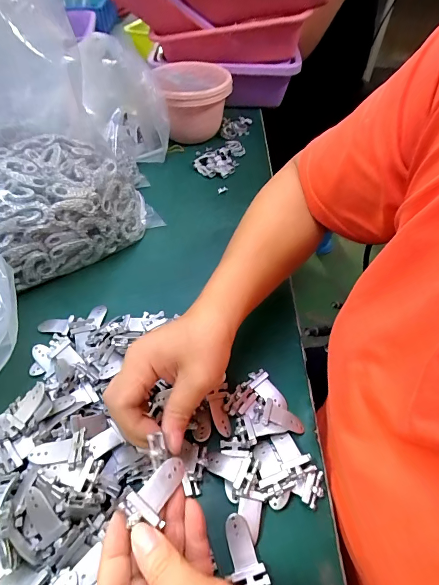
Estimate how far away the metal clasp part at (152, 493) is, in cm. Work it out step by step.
Edge pixels: (127, 525), (185, 473)
Real span ≈ 4.9 cm
Span in the image = sqrt((185 - 127)^2 + (525 - 473)^2) = 78 px
Focal length ≈ 350 px
Depth = focal length * real span / span in the image = 350 * 4.9 / 78 = 22.0 cm
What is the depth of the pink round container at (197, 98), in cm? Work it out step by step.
Edge pixels: (191, 61), (191, 144)
Real span ≈ 14.0 cm
Span in the image = 144 - 61 = 83 px
Depth = focal length * real span / span in the image = 350 * 14.0 / 83 = 59.0 cm
